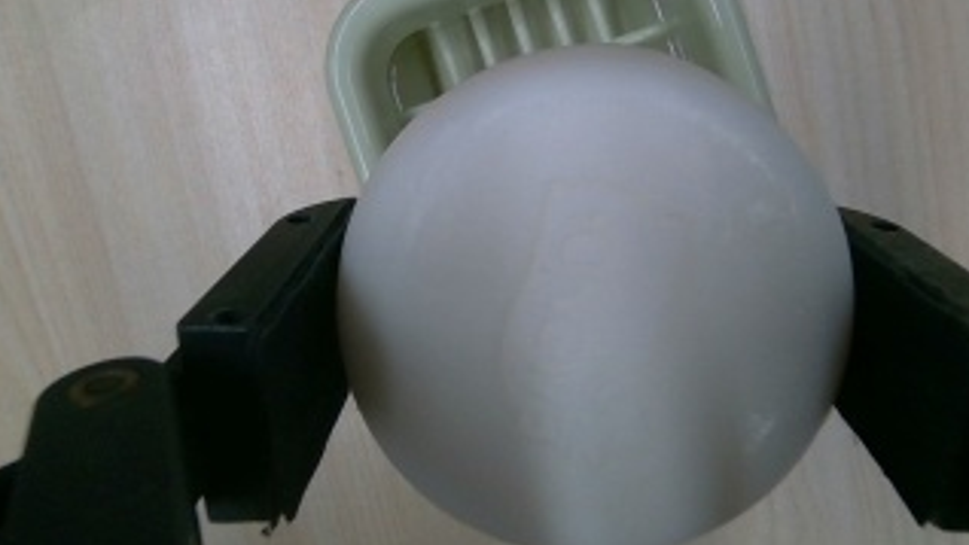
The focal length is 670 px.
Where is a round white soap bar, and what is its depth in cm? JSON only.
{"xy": [598, 266], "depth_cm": 6.9}
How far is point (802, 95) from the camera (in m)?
0.166
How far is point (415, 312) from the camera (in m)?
0.073
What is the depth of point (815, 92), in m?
0.166
